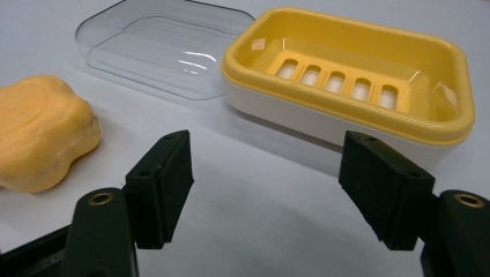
**Question:** the yellow soap dish, width
No need to be exact.
**Answer:** approximately 5 inches

**Question:** Guess how far the orange flower-shaped soap is from the lens. No need to be exact.
**Answer:** approximately 4 inches

